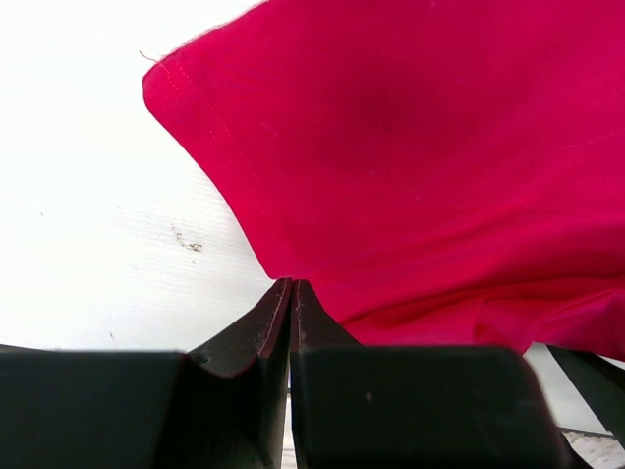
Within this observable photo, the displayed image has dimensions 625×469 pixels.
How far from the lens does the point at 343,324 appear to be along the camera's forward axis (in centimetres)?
25.0

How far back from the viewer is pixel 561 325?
0.21 metres

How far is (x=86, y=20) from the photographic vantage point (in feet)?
0.49

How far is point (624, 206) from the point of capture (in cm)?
19.4

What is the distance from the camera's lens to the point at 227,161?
183 millimetres

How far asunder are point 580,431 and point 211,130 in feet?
1.32

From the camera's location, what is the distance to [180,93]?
16.3cm

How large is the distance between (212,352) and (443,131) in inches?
5.51

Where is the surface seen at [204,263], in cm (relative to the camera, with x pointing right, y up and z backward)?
(-6.4, -1.7, -22.8)

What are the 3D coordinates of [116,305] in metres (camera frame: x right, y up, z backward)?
(-0.132, -0.048, -0.254)

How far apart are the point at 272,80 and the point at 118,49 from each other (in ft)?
0.21

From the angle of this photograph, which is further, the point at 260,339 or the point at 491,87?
the point at 491,87

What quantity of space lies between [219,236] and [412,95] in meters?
0.12

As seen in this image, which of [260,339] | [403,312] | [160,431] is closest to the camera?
[160,431]

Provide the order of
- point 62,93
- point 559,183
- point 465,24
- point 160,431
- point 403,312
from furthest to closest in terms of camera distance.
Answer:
point 403,312 → point 559,183 → point 62,93 → point 465,24 → point 160,431

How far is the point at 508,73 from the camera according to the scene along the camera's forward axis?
0.16 meters

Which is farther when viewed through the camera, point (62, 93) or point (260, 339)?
point (62, 93)

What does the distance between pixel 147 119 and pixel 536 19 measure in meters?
0.16

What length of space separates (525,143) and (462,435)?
6.93 inches

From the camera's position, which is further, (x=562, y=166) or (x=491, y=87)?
(x=562, y=166)

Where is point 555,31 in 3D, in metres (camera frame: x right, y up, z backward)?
(0.092, 0.077, -0.146)

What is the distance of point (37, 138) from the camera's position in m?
0.18

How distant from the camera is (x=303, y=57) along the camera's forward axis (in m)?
0.15
